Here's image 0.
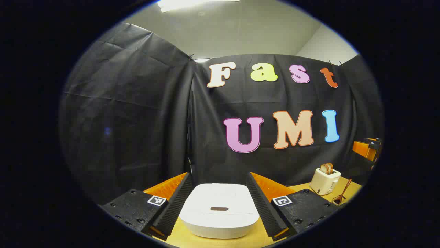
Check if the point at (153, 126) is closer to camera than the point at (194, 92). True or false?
true
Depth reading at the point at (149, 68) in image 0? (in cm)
51.4 cm
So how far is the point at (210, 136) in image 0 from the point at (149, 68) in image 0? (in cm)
76.1 cm
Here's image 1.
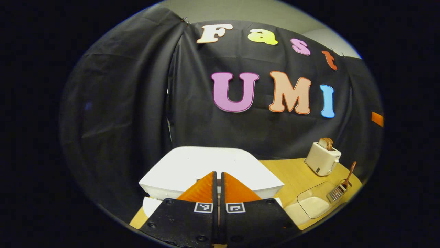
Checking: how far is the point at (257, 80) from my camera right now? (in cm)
65.9 cm
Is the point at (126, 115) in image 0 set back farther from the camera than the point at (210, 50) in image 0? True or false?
false
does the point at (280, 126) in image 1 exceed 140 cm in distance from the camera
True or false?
false
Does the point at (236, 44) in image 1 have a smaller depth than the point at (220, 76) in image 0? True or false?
true
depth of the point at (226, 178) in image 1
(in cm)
12.0 cm
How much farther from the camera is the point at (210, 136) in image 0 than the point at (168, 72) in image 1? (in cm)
26.9 cm
